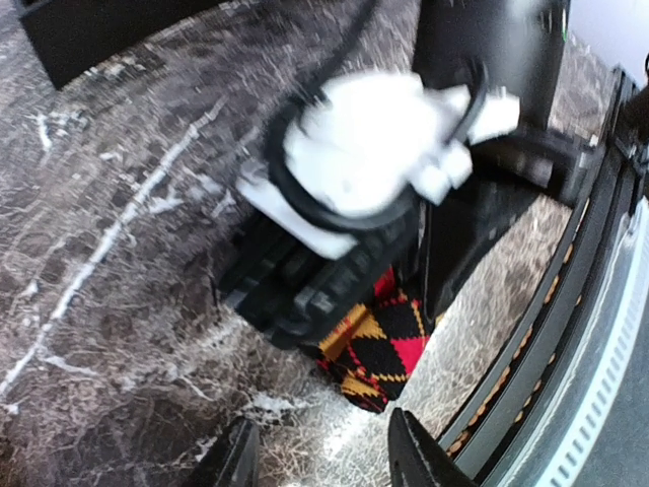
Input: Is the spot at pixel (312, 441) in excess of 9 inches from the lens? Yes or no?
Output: no
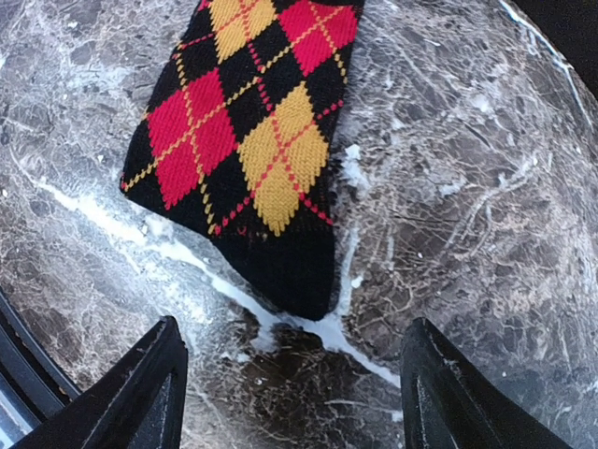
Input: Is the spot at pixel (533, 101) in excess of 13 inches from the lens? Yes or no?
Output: no
